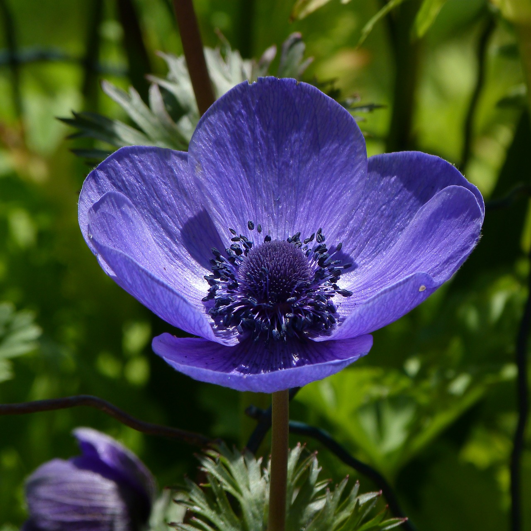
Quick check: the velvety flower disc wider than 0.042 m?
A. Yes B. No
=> A.
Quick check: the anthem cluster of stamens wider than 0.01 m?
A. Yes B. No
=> A.
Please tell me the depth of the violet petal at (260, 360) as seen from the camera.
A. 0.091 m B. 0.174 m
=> B.
